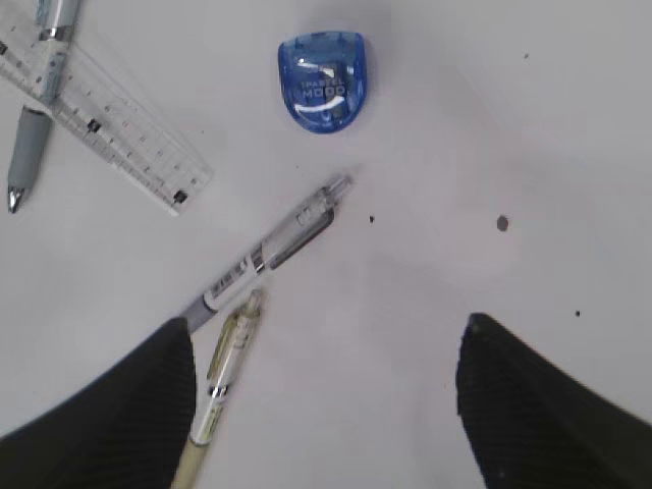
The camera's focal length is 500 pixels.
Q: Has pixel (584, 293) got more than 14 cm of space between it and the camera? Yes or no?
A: Yes
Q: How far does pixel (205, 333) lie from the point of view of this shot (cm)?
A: 26.8 cm
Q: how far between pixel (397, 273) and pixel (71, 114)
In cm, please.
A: 17.4 cm
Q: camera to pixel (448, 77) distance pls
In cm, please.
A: 21.8 cm
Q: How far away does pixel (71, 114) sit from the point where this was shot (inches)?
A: 9.4 in
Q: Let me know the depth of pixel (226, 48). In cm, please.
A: 22.6 cm
